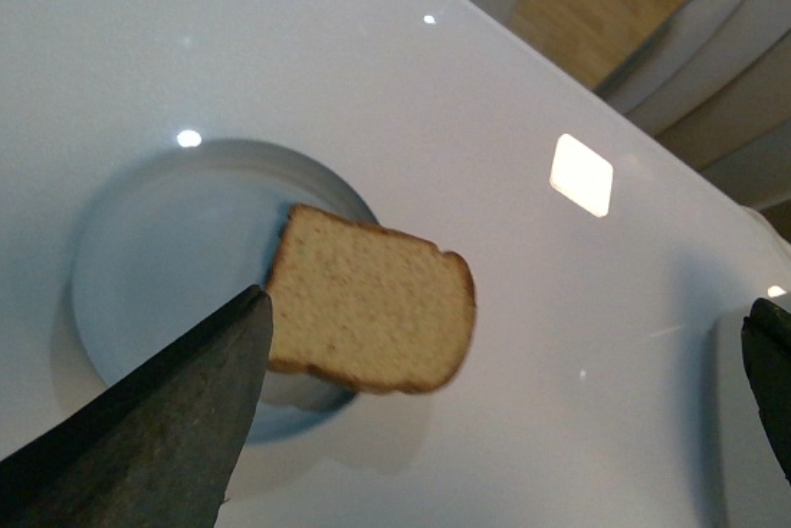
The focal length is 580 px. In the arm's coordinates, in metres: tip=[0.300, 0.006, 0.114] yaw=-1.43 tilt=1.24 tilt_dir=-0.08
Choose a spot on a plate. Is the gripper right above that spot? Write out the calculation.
Plate: pixel (166, 255)
Going straight down, the gripper lands at: (156, 515)
Offset right in the picture ≈ -0.038 m
Offset up in the picture ≈ 0.137 m
Picture right, in the arm's axes = (cos(yaw), sin(yaw)) = (cos(-1.43), sin(-1.43)) = (0.140, -0.990)
Picture up, in the arm's axes = (-sin(yaw), cos(yaw)) = (0.990, 0.140)
Move = offset right · picture right + offset up · picture up = -0.038 · (0.140, -0.990) + 0.137 · (0.990, 0.140) = (0.130, 0.057) m
Target = tip + move = (0.300, 0.006) + (0.130, 0.057) = (0.430, 0.063) m
Distance to move = √(0.130² + 0.057²) = 0.142 m
Lined up (within 0.02 m)? 0.142 ≥ 0.02, so no
